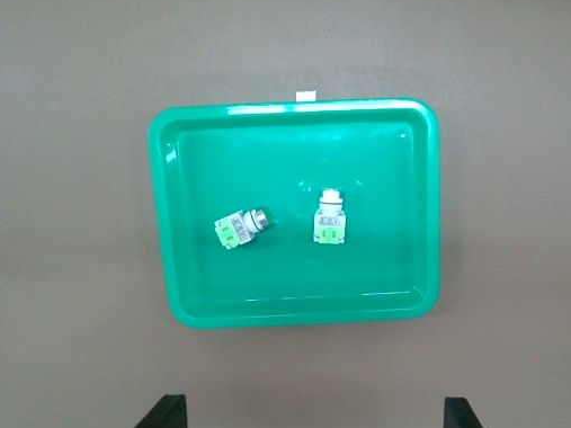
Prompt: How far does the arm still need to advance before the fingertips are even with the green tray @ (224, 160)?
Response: about 38 centimeters

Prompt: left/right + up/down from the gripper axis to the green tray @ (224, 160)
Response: left: 14 centimeters / up: 13 centimeters

